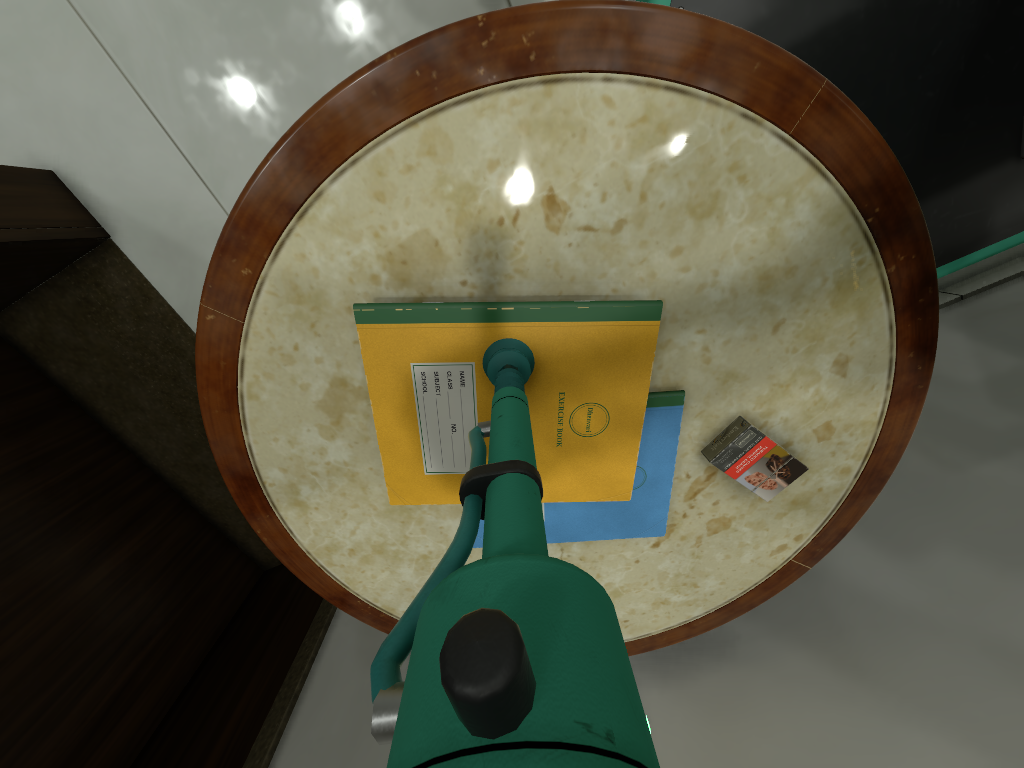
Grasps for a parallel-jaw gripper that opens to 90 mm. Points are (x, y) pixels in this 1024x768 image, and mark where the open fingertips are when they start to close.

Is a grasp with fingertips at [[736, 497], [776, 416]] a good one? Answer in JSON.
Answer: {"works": true}

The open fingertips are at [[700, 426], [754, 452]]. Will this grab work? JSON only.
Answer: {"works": false, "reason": "finger_hits_object"}

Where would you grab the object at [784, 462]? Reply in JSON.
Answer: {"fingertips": [[720, 481], [781, 429]]}

